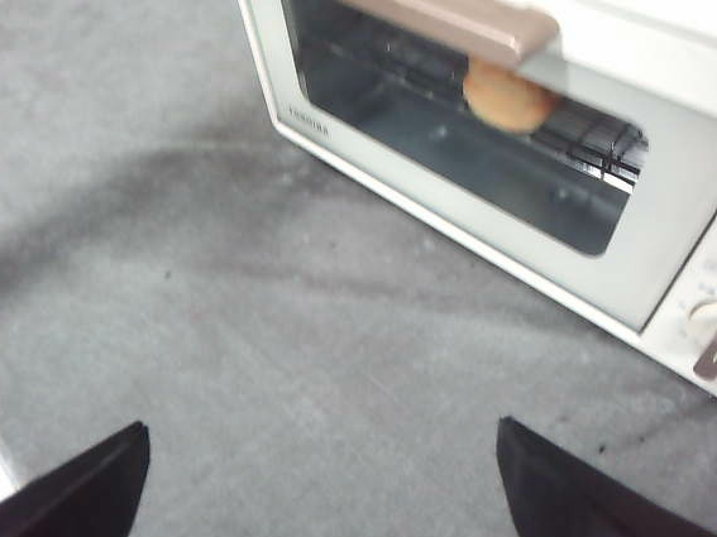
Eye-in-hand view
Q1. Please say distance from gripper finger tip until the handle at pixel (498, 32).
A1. 17.2cm

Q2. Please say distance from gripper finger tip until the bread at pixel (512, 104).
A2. 23.4cm

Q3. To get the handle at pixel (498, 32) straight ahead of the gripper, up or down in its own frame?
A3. up

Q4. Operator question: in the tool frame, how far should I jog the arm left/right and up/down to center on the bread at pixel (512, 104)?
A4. right: 9.7cm and up: 6.0cm

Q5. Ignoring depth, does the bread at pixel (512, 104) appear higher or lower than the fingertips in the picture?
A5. higher

